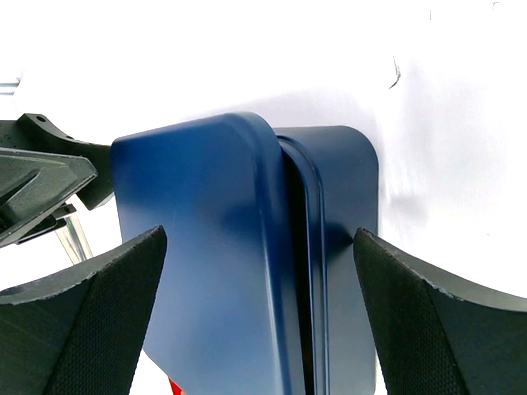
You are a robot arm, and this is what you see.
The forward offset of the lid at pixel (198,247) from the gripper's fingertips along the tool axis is 0.3 in.
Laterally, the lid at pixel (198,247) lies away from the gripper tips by 1.3 in left.
